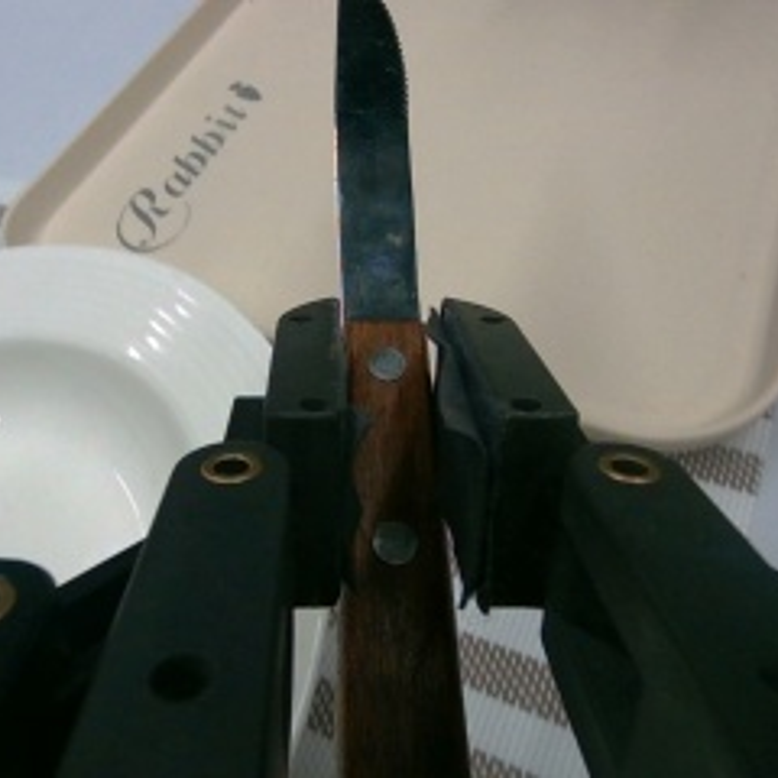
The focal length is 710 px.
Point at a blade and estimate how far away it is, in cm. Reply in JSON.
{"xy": [371, 111], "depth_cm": 13.1}
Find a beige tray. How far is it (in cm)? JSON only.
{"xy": [624, 121], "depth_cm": 24.9}
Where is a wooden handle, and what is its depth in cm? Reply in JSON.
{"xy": [403, 737], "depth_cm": 8.1}
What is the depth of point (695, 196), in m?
0.223
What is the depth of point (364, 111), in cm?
13.1
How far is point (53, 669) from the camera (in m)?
0.061
